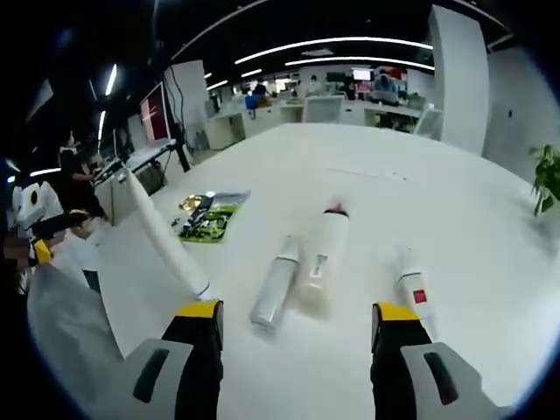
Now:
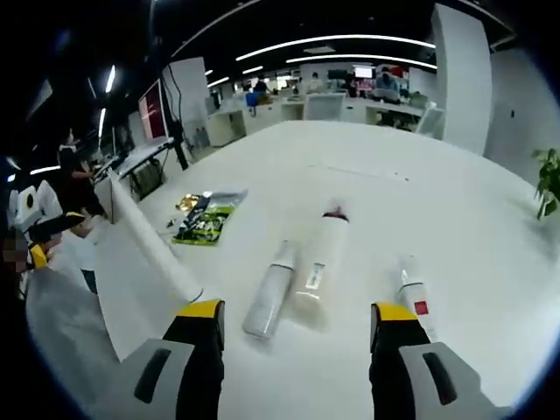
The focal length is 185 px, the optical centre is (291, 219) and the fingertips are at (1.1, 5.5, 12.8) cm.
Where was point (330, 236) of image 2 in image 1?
[331, 232]
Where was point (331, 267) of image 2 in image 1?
[333, 261]
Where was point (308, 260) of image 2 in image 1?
[311, 255]
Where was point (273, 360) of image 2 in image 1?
[278, 349]
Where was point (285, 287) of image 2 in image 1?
[290, 279]
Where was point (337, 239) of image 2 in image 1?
[338, 234]
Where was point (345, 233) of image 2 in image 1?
[346, 228]
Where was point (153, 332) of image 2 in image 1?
[156, 329]
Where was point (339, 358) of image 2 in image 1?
[342, 346]
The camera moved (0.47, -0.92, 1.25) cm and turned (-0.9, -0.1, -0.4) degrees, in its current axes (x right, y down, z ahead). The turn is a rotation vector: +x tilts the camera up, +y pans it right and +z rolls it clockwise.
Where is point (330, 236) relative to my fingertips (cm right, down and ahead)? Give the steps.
Match in image 1: (331, 232)
Lens distortion: small
Without the rotation = (331, 232) rotated by (0.9, 0.1, 0.4) degrees = (331, 229)
Shift in y = 229 - 236 = -7 px, too small to triangulate
Estimated depth ≈ 21.4 cm
Right of the camera ≈ 4.6 cm
Down from the camera ≈ 2.1 cm
From the fingertips = (right, down, depth) - fingertips = (4.6, 2.1, 21.4) - (1.1, 5.5, 12.8) = (3.5, -3.4, 8.6) cm
Would closing now pinch that exact spot? no
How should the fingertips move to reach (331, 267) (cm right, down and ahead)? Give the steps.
Match in image 1: (333, 261)
Lens distortion: small
Without the rotation = (333, 261) rotated by (0.9, 0.1, 0.4) degrees = (333, 258)
Shift in y = 258 - 267 = -9 px, too small to triangulate
Estimated depth ≈ 18.6 cm
Right of the camera ≈ 4.2 cm
Down from the camera ≈ 5.0 cm
From the fingertips = (right, down, depth) - fingertips = (4.2, 5.0, 18.6) - (1.1, 5.5, 12.8) = (3.1, -0.5, 5.8) cm
Would closing now pinch that exact spot? no
